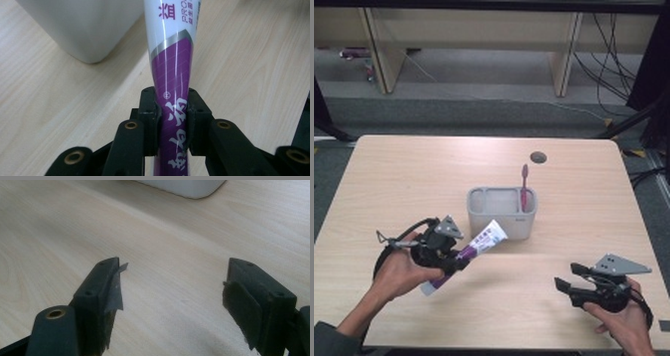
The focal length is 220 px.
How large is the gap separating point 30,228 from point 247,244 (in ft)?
0.747

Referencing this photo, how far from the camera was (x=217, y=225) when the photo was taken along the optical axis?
7.68 inches

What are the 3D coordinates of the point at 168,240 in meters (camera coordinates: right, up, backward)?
(0.012, 0.025, -0.195)

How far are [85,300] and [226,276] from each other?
0.391ft

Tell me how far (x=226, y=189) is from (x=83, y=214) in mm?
157

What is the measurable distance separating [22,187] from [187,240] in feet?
0.860

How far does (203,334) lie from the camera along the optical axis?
139 millimetres

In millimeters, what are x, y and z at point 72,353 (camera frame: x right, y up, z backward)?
(-20, -21, -53)

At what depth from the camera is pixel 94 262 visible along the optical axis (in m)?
0.192

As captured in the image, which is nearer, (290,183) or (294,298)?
(294,298)

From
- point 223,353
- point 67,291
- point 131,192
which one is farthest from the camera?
point 131,192

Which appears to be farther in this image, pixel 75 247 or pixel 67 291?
pixel 75 247

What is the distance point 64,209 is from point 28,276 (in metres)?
0.096

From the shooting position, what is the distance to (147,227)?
209mm

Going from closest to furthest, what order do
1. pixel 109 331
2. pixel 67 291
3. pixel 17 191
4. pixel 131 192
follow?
pixel 109 331, pixel 67 291, pixel 131 192, pixel 17 191

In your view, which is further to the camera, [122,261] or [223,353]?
[122,261]

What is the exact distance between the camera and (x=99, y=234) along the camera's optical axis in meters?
0.214

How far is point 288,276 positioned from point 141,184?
184mm

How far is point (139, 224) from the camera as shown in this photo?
21.4 cm

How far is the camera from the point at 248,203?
8.13 inches

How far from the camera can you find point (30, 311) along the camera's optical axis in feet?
0.564

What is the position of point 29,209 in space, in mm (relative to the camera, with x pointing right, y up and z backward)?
(-157, 73, -264)

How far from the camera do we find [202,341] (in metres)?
0.137
